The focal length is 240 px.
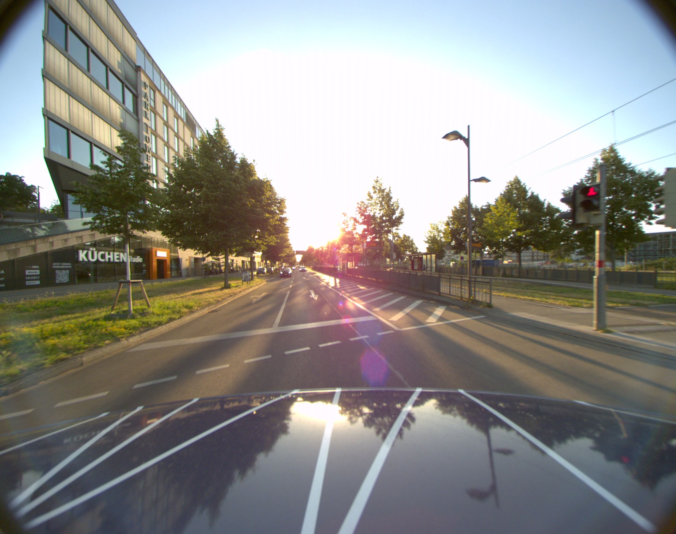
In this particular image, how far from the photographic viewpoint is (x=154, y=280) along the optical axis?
28983 millimetres

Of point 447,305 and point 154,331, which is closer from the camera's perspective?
point 154,331

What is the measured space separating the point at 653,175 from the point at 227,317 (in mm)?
35519

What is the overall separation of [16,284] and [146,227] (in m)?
18.2

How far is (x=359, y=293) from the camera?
14.1m

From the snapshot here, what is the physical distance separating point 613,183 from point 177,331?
33.9 metres

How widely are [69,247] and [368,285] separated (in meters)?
24.7

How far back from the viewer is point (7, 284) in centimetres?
1562

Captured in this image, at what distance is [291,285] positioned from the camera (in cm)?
2234

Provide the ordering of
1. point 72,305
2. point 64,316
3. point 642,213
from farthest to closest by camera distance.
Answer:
point 642,213, point 72,305, point 64,316

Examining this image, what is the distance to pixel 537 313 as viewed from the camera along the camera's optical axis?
7.41m

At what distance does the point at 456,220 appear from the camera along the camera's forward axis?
41.9m

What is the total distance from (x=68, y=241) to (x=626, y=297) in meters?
36.3

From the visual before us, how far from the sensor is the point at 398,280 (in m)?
14.6

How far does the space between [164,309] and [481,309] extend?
11406 mm

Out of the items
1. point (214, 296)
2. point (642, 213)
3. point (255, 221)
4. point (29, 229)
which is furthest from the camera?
point (642, 213)

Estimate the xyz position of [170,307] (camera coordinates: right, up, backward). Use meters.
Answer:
(-6.38, -1.43, -8.99)

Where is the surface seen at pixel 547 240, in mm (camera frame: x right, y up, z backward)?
(26032, 3691, -29723)

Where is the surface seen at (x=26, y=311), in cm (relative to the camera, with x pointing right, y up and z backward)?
(-1133, -152, -860)

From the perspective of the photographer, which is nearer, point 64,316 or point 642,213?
point 64,316

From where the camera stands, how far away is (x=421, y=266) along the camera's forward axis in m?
35.9

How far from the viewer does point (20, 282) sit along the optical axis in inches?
642
